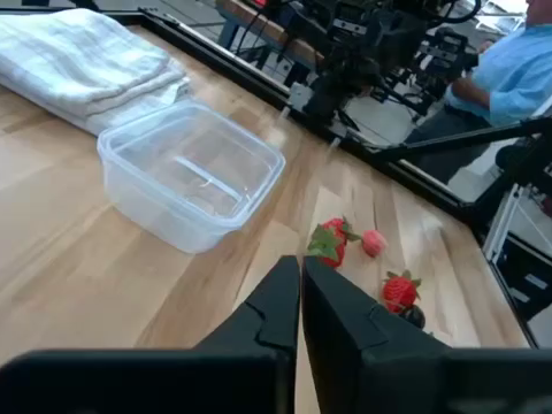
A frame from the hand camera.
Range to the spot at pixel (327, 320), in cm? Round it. Estimated at 8 cm.
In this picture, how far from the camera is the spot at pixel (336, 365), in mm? The spot at pixel (336, 365) sits about 70 mm away.
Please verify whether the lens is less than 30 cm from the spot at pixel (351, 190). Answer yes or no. No
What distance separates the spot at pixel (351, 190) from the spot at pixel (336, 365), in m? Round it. Approximately 0.51 m.
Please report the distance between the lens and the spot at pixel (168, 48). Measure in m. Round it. Somewhere near 0.66 m.
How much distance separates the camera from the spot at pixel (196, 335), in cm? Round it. I'd say 24 cm.
